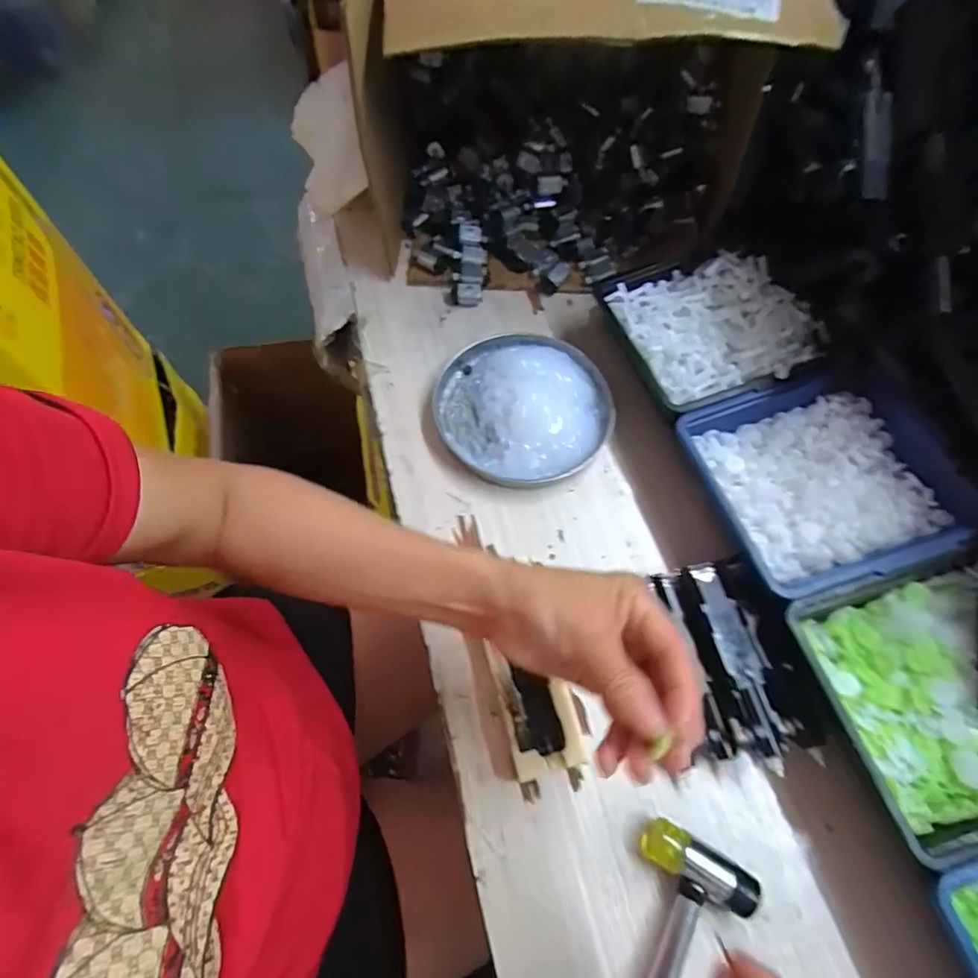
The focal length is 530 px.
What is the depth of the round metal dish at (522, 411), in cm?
43.8
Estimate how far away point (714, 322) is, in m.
0.407
